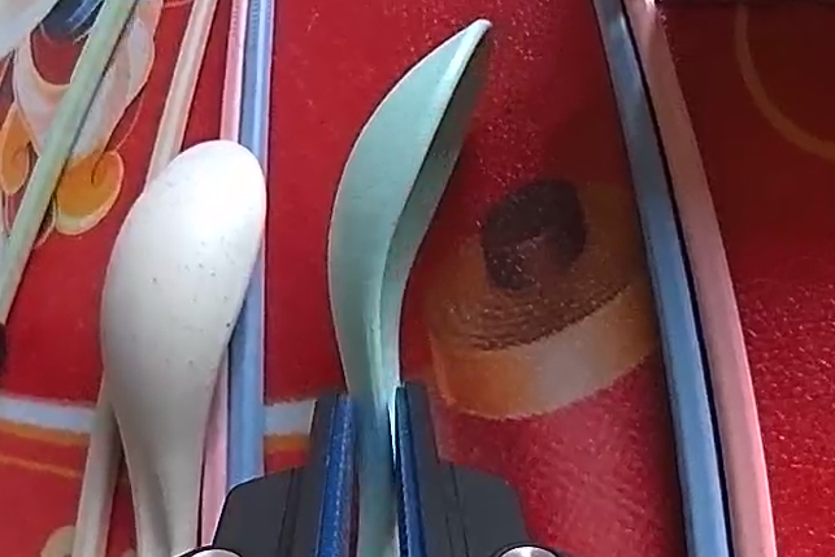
[request] Roughly how far is the teal spoon at pixel (407, 151) from the white spoon at pixel (183, 256) in the actual scene?
[reply] They're about 0.050 m apart.
[request] Length of the white spoon at pixel (183, 256)?
[reply] I'd guess 0.075 m.
[request] the depth at the teal spoon at pixel (407, 151)?
[reply] 0.133 m.
